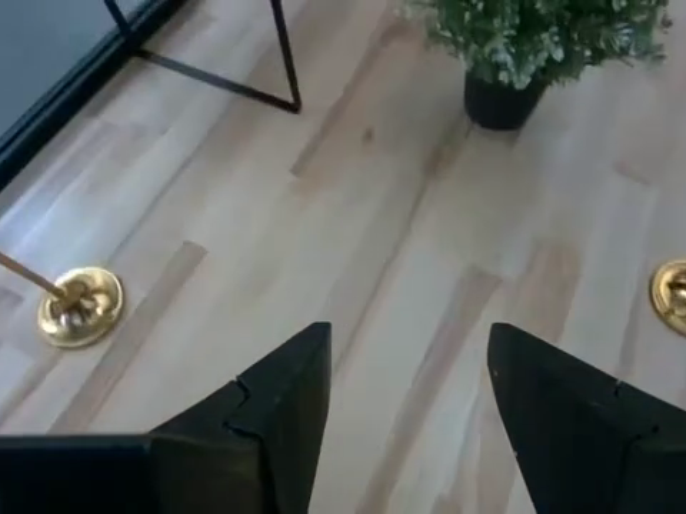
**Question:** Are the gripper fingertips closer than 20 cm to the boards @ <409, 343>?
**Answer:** No

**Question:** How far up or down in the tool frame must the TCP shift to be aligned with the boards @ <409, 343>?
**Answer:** Down 12.1 cm

